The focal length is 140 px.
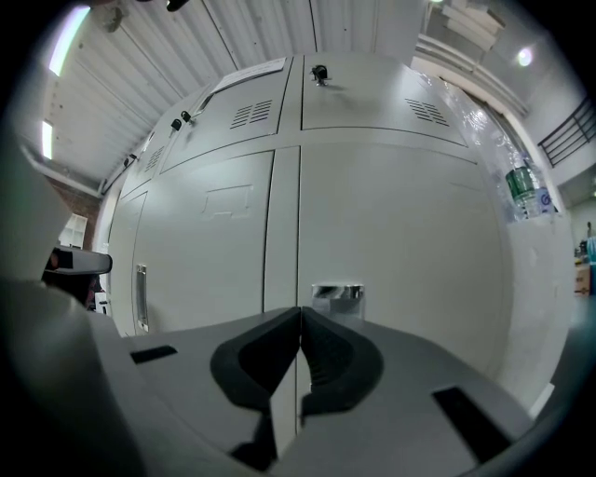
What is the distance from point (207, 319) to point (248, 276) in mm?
72

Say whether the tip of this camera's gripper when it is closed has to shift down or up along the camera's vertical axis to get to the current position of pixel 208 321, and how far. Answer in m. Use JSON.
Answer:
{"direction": "down", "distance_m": 0.036}

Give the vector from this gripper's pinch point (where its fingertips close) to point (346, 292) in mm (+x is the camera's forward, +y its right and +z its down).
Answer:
(2, 45, -9)

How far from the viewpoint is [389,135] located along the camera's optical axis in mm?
131

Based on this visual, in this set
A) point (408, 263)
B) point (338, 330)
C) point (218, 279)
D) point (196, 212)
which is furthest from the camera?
point (196, 212)

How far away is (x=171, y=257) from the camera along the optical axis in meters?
0.15

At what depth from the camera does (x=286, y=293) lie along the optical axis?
0.12m

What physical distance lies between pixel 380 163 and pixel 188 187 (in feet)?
0.81

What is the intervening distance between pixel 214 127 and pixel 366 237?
29.9 centimetres

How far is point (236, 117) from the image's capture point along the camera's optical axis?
183 millimetres

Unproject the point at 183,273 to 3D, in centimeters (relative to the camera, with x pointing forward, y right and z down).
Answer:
(13.8, -14.0, 4.2)

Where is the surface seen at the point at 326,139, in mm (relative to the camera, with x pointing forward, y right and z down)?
(142, 30, -116)

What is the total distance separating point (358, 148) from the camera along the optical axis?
0.13 meters

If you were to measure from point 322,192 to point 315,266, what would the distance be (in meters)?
0.07

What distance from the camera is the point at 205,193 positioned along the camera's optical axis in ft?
0.51

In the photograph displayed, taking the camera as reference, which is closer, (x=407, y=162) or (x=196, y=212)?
(x=407, y=162)

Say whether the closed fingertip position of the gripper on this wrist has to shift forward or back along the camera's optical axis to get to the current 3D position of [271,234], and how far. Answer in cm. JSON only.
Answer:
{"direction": "forward", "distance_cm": 2.2}

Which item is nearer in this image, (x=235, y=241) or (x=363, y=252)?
(x=363, y=252)

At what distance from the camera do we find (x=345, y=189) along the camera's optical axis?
12.6cm

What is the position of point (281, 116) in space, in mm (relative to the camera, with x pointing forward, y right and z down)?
(163, -27, -175)

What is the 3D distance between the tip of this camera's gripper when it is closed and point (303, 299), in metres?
0.01

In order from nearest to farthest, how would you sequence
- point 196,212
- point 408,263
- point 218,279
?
point 408,263, point 218,279, point 196,212

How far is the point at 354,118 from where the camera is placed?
14.4 centimetres

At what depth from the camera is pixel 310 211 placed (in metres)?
0.13

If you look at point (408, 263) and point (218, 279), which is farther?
point (218, 279)

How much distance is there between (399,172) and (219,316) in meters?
0.24

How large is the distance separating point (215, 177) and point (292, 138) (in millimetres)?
110
